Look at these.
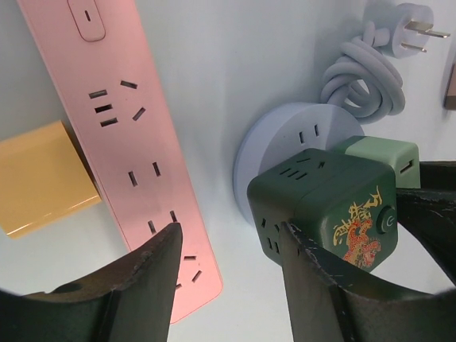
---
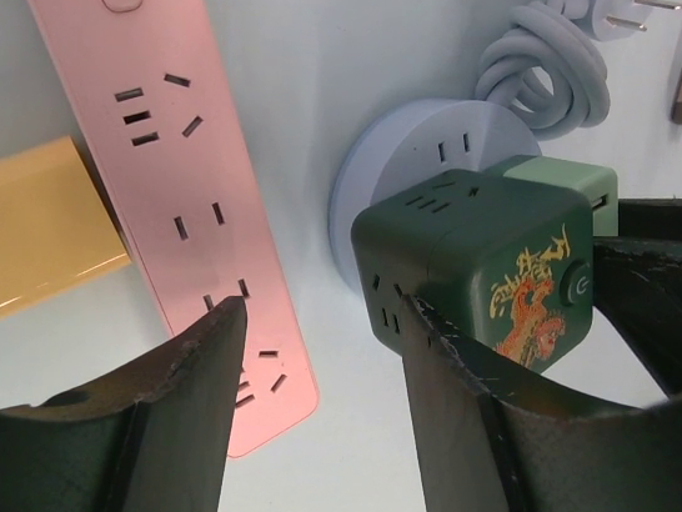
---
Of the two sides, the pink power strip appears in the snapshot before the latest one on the left.
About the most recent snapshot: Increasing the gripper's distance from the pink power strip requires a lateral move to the right.
